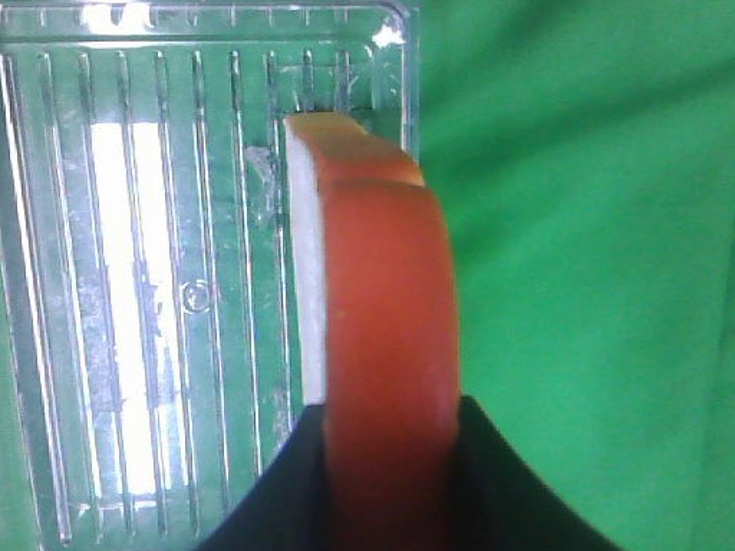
How far is the spot at pixel (630, 332) from me, looking through this camera? Round it. Say it as you would aloud.
twenty-five centimetres
Estimate the camera's range to the spot at pixel (391, 101). Round it. Say it as you would aloud.
twenty-two centimetres
Which is further off, the spot at pixel (712, 488) or the spot at pixel (280, 26)?
the spot at pixel (712, 488)
What's the depth to the spot at pixel (708, 342)? Round it. Say it as you would aloud.
twenty-five centimetres
How far into the scene is the spot at pixel (451, 478), counting from the camera? Round it. Say it as you would aloud.
ten centimetres
